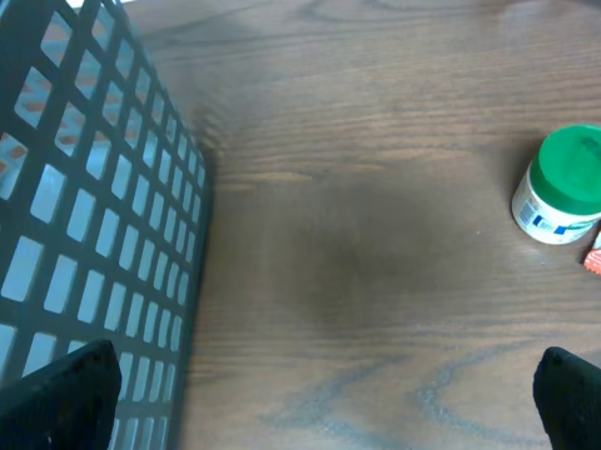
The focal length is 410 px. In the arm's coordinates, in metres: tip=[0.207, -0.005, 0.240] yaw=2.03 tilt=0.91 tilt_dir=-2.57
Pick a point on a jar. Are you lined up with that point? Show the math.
Jar: at (580, 174)
Spot straight below the gripper: (375, 405)
Gap right in the image ≈ 0.154 m
Gap up in the image ≈ 0.149 m
Image right, in the arm's axes = (cos(yaw), sin(yaw)) = (cos(2.03), sin(2.03)) = (-0.443, 0.896)
Image up, in the arm's axes = (-sin(yaw), cos(yaw)) = (-0.896, -0.443)
Move = gap right × image right + gap up × image up = 0.154 × (-0.443, 0.896) + 0.149 × (-0.896, -0.443) = (-0.202, 0.072) m
Target = tip + move = (0.207, -0.005) + (-0.202, 0.072) = (0.005, 0.067) m
Distance to move = √((-0.202)² + 0.072²) = 0.214 m
Lined up (within 0.02 m)? 0.214 ≥ 0.02, so no
